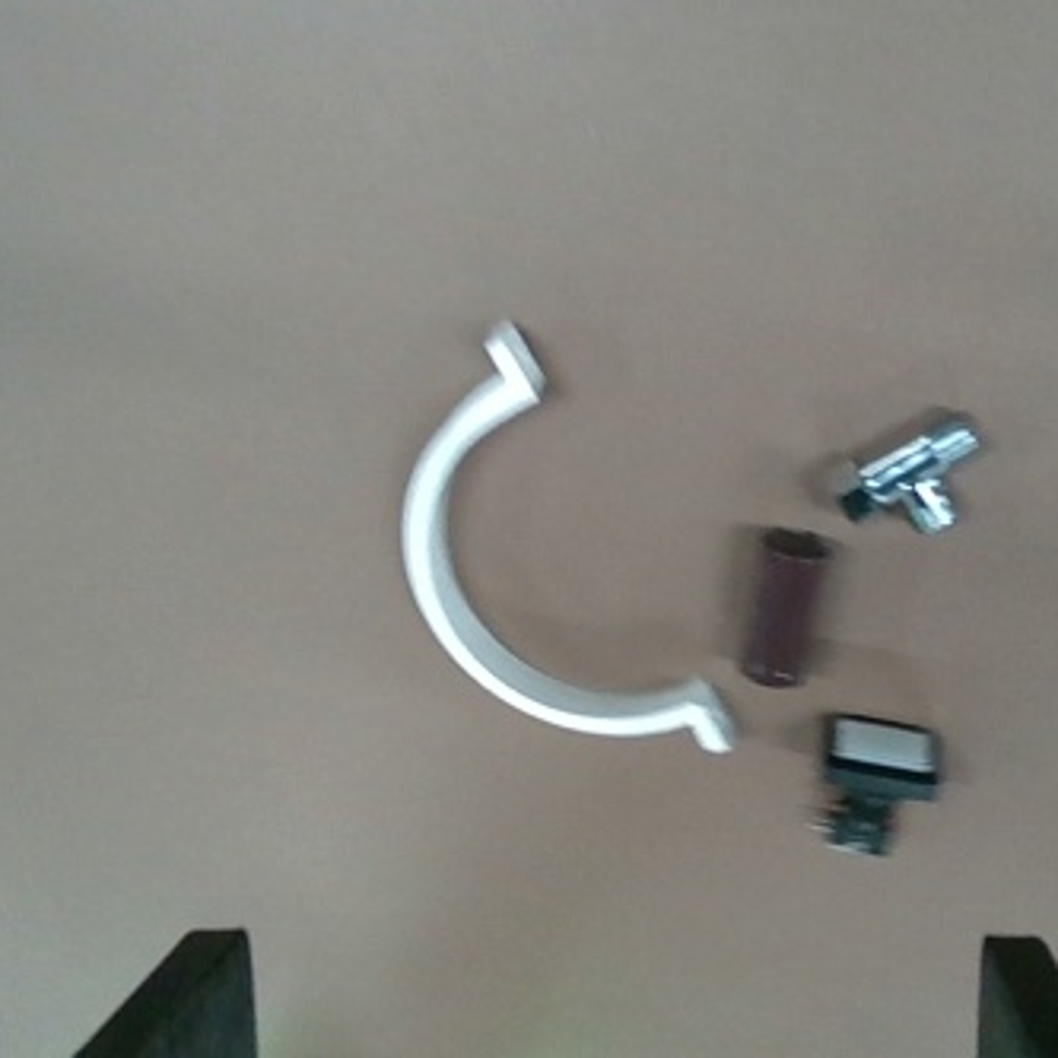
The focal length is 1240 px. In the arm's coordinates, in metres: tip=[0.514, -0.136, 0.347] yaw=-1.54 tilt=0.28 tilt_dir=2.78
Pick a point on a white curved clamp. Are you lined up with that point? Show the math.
White curved clamp: at (687, 706)
Spot straight below the gripper: (759, 393)
Error right in the image ~ -0.031 m
Error up in the image ~ -0.135 m
Image right, in the arm's axes = (cos(yaw), sin(yaw)) = (cos(-1.54), sin(-1.54)) = (0.031, -1.000)
Image up, in the arm's axes = (-sin(yaw), cos(yaw)) = (1.000, 0.031)
Move = error right * image right + error up * image up = -0.031 * (0.031, -1.000) + (-0.135) * (1.000, 0.031) = (-0.136, 0.027) m
New position = tip + move = (0.514, -0.136) + (-0.136, 0.027) = (0.378, -0.109) m
Distance to move = sqrt((-0.136)**2 + 0.027**2) = 0.139 m
Lined up (within 0.02 m)? 0.139 >= 0.02, so no
